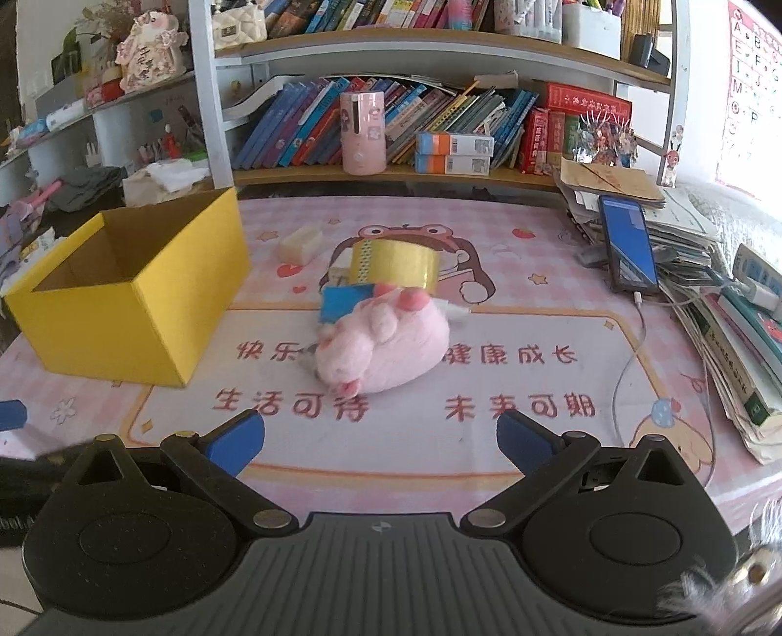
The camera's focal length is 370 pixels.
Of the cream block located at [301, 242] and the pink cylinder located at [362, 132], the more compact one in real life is the cream block.
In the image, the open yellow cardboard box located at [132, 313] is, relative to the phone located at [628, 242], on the left.
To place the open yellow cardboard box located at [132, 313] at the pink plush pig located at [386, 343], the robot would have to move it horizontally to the right in the image.
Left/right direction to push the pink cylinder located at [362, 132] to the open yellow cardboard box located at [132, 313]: left.
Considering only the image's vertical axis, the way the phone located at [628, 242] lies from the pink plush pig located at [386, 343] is up.
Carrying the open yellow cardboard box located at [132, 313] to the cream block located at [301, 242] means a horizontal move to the right in the frame.
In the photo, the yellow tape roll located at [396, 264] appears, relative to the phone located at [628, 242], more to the left.
